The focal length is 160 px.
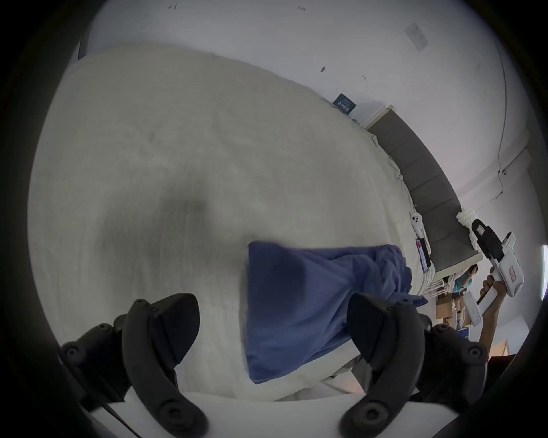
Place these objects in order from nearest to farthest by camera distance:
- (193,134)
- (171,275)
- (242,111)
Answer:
1. (171,275)
2. (193,134)
3. (242,111)

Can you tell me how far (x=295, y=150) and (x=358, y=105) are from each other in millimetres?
1135

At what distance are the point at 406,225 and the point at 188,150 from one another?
2.565 feet

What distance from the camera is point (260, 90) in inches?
15.26

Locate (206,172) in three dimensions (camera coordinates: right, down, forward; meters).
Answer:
(-0.086, -0.058, 0.187)

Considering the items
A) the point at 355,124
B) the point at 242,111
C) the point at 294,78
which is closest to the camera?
the point at 242,111

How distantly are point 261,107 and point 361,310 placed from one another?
41.6cm

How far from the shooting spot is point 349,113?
3.289ft

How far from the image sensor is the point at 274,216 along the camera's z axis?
0.214 meters

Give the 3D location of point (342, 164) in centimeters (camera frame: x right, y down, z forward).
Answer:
(19.1, -15.4, 40.9)

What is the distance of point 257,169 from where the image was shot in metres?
0.233

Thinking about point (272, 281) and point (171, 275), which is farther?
point (272, 281)

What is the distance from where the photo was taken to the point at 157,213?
13.7cm

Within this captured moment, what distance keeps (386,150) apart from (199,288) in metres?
1.258

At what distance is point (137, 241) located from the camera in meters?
0.117

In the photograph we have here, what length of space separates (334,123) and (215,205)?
2.112ft

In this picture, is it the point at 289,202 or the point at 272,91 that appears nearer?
the point at 289,202

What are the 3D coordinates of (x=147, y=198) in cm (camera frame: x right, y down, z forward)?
(-13.4, -2.3, 13.7)

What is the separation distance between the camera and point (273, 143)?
284mm

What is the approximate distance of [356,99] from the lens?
0.884 m

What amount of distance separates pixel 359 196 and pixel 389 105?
3.859 ft

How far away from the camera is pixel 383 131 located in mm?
900

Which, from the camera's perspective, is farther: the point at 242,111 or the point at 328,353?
the point at 242,111
